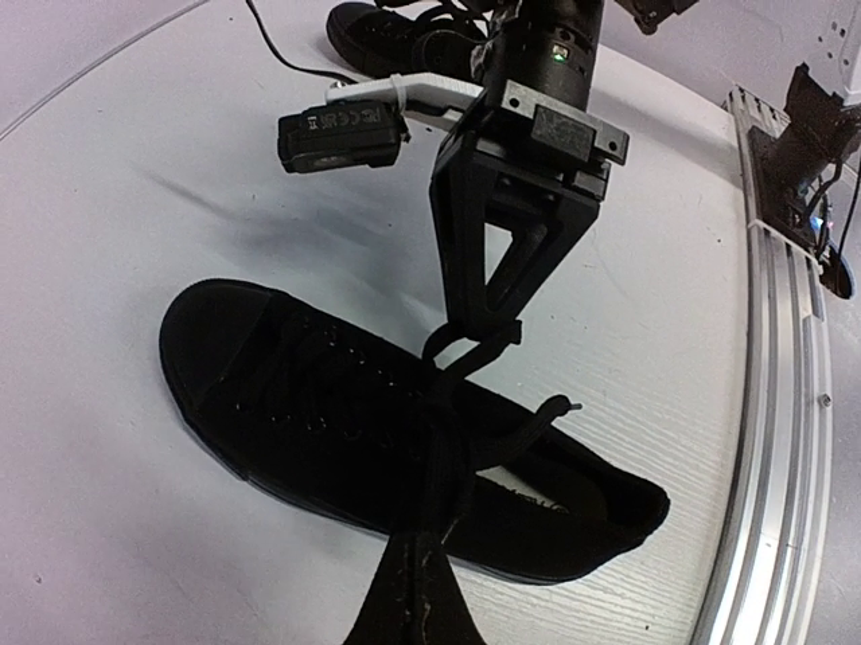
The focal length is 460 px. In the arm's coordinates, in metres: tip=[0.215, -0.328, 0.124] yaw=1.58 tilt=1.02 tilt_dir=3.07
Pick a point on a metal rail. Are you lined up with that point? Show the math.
Metal rail: pixel (774, 403)
Spot straight below the gripper: (387, 560)
Gap right in the picture ≈ 0.268 m
Gap up in the picture ≈ 0.076 m
Picture right, in the arm's axes = (cos(yaw), sin(yaw)) = (cos(1.58), sin(1.58)) = (-0.009, 1.000)
Picture up, in the arm's axes = (-sin(yaw), cos(yaw)) = (-1.000, -0.009)
Move = gap right · picture right + gap up · picture up = 0.268 · (-0.009, 1.000) + 0.076 · (-1.000, -0.009) = (-0.078, 0.267) m
Goal = tip + move = (0.215, -0.328) + (-0.078, 0.267) = (0.137, -0.061) m
Length of the move = √((-0.078)² + 0.267²) = 0.278 m
Lined up (within 0.02 m)? 0.278 ≥ 0.02, so no
